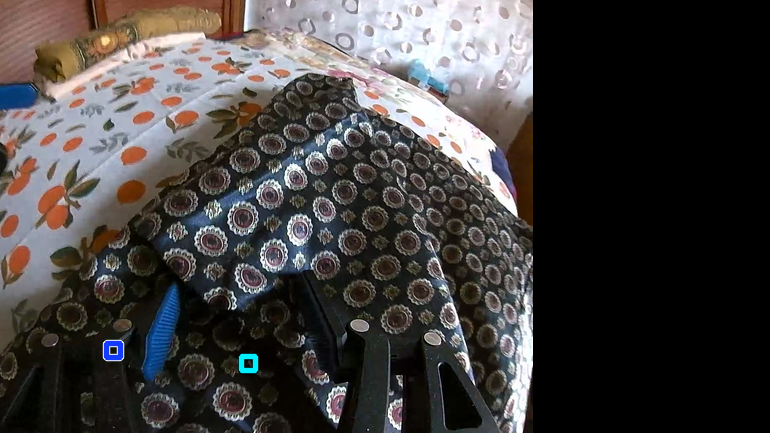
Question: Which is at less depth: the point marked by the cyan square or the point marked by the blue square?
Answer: Looks like the point marked by the blue square.

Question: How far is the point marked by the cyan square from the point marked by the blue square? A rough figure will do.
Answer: Around 7 centimetres, point to point.

